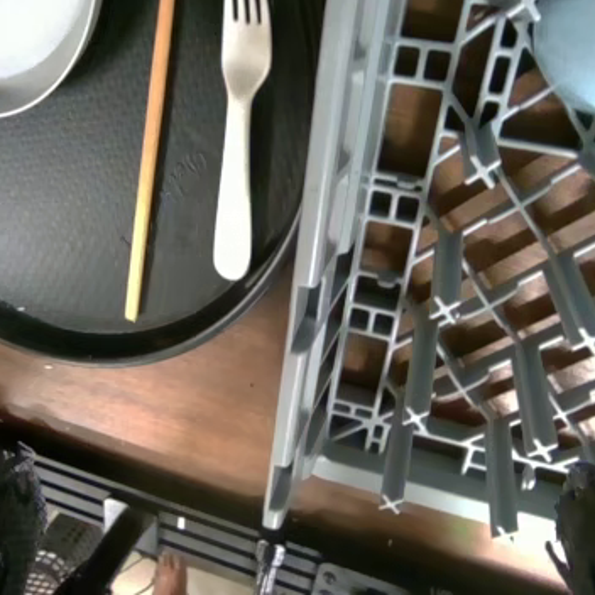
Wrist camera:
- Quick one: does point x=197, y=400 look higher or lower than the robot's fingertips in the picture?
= higher
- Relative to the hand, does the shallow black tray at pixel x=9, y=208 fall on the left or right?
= left
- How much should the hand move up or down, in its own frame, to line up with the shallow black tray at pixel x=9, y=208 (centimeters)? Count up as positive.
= -2.9
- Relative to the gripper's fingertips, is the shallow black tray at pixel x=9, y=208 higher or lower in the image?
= higher
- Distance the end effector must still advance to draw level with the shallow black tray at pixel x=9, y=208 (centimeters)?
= 27.3
